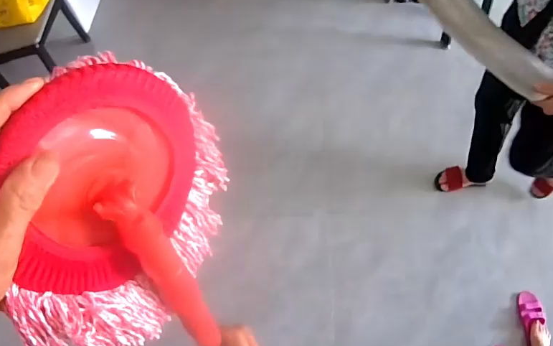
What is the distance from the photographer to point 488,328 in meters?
1.263

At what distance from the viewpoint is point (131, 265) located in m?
0.310

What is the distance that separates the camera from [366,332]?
4.196ft

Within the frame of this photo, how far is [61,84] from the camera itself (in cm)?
22.3

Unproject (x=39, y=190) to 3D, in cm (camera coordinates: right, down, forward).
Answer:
(-12.7, 0.7, 21.3)

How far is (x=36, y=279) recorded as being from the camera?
0.249 metres

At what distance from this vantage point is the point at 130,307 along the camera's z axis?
0.301 metres

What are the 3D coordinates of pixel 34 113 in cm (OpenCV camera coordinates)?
(-13.1, -3.5, 21.4)

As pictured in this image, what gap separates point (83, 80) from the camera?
230 millimetres

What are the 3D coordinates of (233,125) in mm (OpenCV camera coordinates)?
(-152, -172, 1593)

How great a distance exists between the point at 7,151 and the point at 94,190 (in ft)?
0.207

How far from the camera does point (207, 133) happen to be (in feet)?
1.163

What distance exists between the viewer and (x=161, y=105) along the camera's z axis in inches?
11.09
